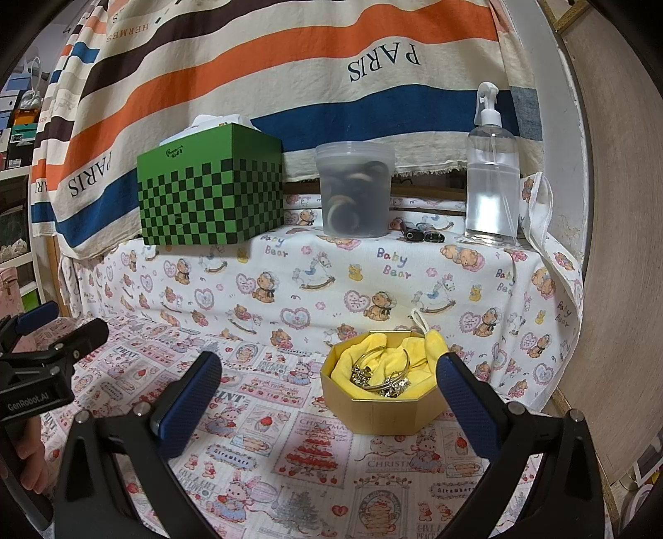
Which of these two is further from the camera: the spot at (x=472, y=173), the spot at (x=132, y=396)? Use a full sentence. Answer: Of the spot at (x=472, y=173) and the spot at (x=132, y=396), the one with the larger depth is the spot at (x=472, y=173).
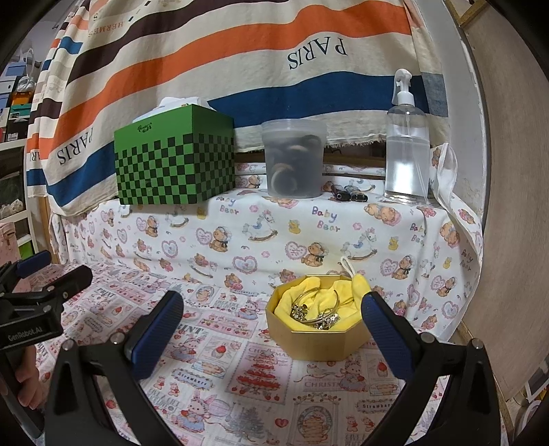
Which of these two is further from the camera: the spot at (x=198, y=78), the spot at (x=315, y=65)? Use a full sentence. Answer: Of the spot at (x=198, y=78) and the spot at (x=315, y=65), the one with the larger depth is the spot at (x=198, y=78).
